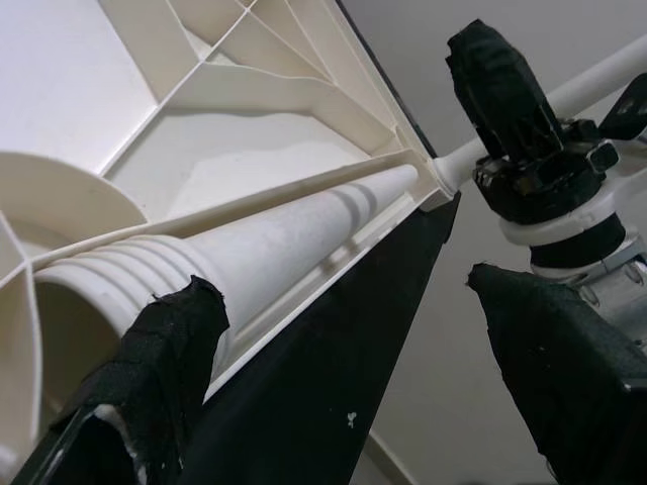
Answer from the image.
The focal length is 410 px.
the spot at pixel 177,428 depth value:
7.4 cm.
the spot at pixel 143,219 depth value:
12.5 cm.
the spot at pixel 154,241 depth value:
10.8 cm.
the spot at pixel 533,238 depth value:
23.7 cm.
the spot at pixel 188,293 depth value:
8.8 cm.
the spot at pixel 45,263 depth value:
8.9 cm.
